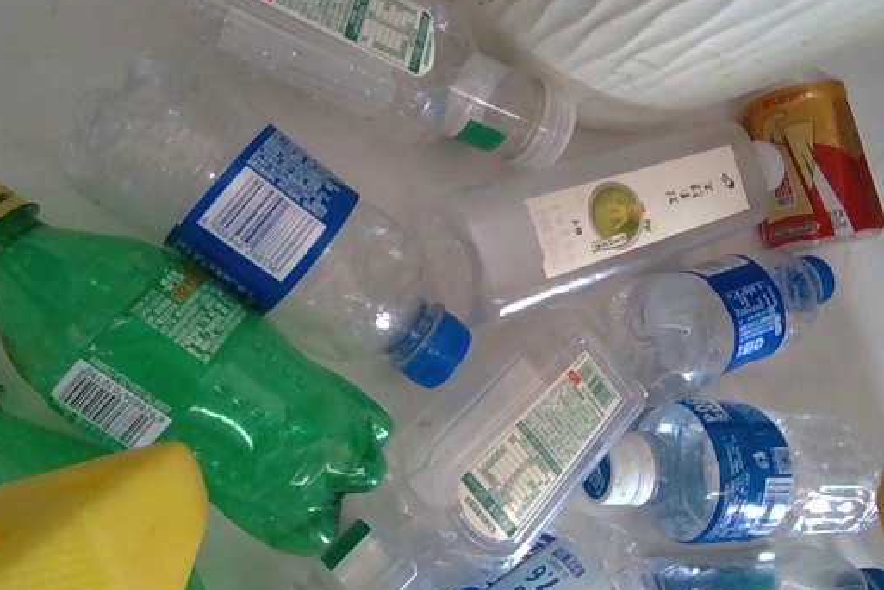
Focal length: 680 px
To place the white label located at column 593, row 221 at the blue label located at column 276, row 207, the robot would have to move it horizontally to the left in the image.
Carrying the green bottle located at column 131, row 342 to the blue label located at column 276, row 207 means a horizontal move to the right in the frame.
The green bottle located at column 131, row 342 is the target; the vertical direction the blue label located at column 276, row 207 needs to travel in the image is down.
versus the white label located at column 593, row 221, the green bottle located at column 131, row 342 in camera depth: closer
